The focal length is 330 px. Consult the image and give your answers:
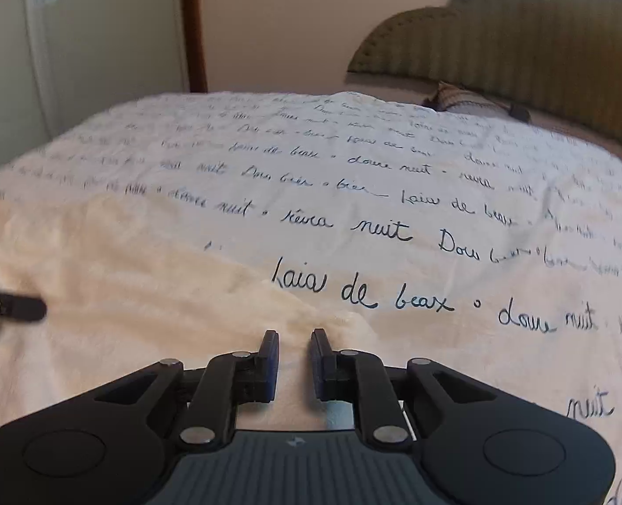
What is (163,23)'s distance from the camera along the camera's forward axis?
1.118 m

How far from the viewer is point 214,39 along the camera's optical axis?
131.5 cm

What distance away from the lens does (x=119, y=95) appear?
3.400 ft

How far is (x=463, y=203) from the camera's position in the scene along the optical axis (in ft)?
0.968

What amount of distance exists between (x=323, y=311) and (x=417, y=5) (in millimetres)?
1384

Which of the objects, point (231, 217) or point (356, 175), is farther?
point (356, 175)

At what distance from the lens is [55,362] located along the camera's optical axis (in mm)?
148

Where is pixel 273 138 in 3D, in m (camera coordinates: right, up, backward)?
(-0.050, 0.159, -0.434)

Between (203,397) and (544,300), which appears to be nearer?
(203,397)

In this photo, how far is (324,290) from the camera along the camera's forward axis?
21.0 cm

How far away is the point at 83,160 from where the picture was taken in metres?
0.416

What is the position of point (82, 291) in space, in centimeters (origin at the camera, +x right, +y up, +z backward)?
(-16.2, -2.7, -19.2)

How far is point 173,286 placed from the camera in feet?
0.632

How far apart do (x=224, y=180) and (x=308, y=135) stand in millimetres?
161

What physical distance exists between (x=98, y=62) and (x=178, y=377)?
4.330ft

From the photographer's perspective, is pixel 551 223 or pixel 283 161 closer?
pixel 551 223

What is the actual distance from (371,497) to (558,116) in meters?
1.551
